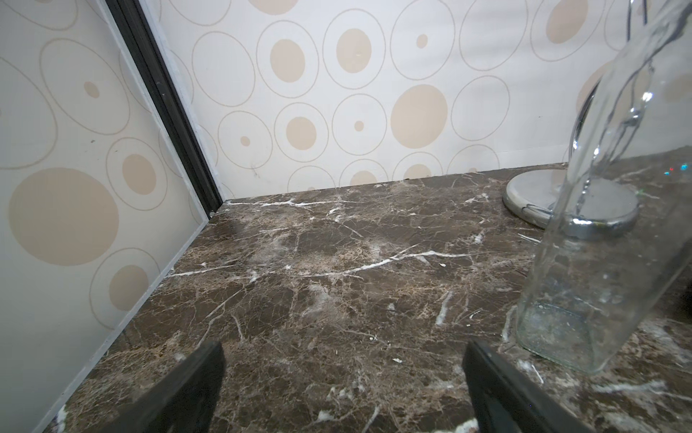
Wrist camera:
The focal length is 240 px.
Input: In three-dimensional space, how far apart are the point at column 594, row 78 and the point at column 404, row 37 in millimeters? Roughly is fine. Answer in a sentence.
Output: The point at column 594, row 78 and the point at column 404, row 37 are 340 mm apart.
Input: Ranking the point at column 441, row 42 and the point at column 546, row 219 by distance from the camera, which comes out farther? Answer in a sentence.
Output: Depth comparison of the point at column 441, row 42 and the point at column 546, row 219: the farther is the point at column 441, row 42.
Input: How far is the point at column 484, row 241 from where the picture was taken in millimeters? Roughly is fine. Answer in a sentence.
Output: In this image, the depth of the point at column 484, row 241 is roughly 302 mm.
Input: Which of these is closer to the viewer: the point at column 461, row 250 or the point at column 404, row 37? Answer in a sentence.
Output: Of the point at column 461, row 250 and the point at column 404, row 37, the one in front from the camera's view is the point at column 461, row 250.
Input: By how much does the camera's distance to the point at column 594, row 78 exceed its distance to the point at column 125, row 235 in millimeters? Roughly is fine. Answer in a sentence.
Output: The depth of the point at column 594, row 78 exceeds that of the point at column 125, row 235 by 76 mm.
